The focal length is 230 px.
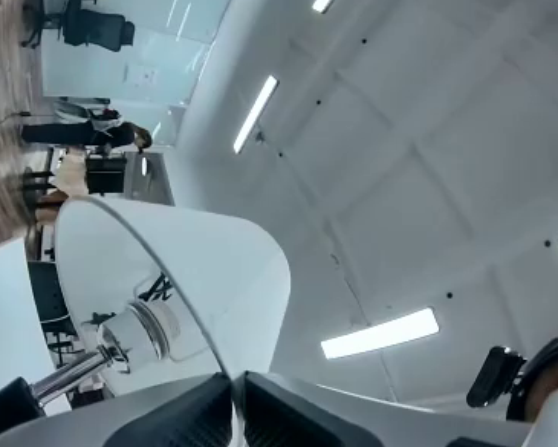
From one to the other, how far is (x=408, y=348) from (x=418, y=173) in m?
1.966

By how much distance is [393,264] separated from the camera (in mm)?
2698

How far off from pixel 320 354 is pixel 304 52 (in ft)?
15.564

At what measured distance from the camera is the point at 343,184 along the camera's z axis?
326.1 centimetres

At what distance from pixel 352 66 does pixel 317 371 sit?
177.17 inches

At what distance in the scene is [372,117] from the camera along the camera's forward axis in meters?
2.949

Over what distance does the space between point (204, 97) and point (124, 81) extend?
1.378 m

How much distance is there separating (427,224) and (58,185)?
4009mm

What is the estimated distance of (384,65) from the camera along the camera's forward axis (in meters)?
2.747

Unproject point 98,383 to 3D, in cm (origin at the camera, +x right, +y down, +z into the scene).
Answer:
(-128.2, 115.3, 110.5)

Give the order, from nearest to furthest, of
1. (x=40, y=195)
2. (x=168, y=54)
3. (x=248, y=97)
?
1. (x=40, y=195)
2. (x=168, y=54)
3. (x=248, y=97)

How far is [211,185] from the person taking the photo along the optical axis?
4.521m

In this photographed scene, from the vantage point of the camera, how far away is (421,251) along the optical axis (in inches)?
97.65

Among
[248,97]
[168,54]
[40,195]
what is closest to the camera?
[40,195]

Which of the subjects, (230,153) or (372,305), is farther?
(230,153)

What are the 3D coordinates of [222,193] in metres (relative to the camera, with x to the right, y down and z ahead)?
(-1.117, -0.617, 4.556)

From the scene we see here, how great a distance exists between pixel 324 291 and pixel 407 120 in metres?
2.482

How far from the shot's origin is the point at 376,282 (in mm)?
2819

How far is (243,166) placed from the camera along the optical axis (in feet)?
15.505

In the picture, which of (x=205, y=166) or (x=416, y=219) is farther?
(x=205, y=166)

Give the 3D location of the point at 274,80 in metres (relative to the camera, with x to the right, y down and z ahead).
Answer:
(-0.004, -1.876, 2.870)

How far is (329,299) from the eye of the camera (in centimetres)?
325.7

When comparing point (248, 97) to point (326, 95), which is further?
point (248, 97)
